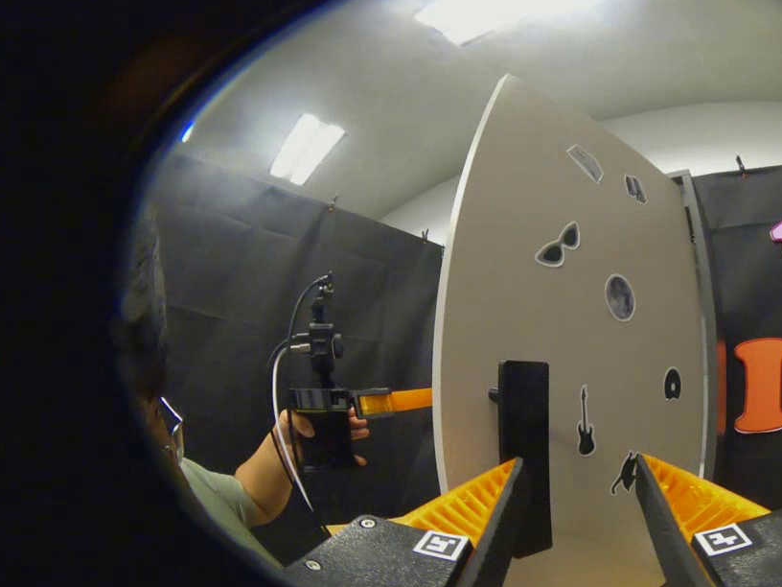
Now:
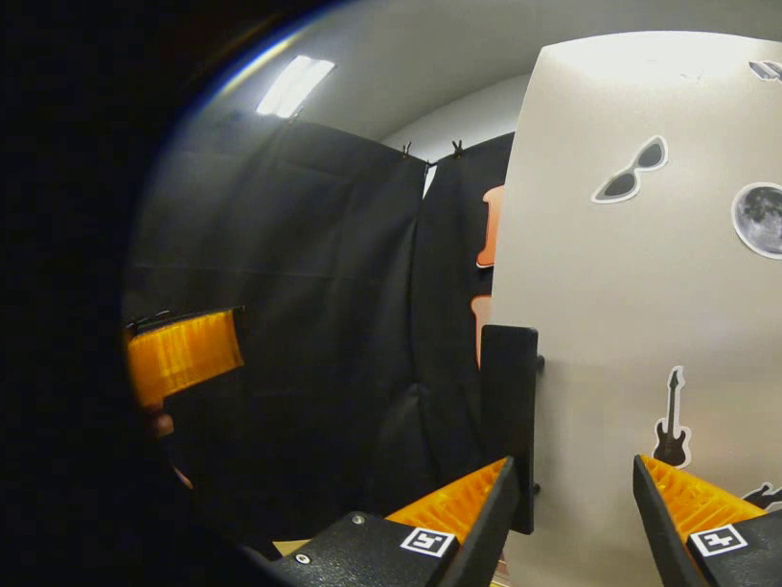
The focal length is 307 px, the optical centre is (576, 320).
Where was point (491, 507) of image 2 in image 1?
on the gripper
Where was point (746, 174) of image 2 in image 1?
[605, 266]
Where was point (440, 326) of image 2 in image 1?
hidden
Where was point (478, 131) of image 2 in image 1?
hidden
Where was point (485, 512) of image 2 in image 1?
on the gripper
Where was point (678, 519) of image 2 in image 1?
on the gripper
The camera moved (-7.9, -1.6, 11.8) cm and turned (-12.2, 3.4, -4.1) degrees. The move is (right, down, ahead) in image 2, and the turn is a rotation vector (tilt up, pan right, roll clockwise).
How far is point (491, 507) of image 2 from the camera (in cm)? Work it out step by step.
Match in image 1: it moves with the camera, so can't triangulate
Estimated depth ≈ 9.0 cm
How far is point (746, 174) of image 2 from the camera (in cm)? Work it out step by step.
Match in image 1: (605, 266)
Lens distortion: too large to triangulate
Estimated depth ≈ 13.5 cm
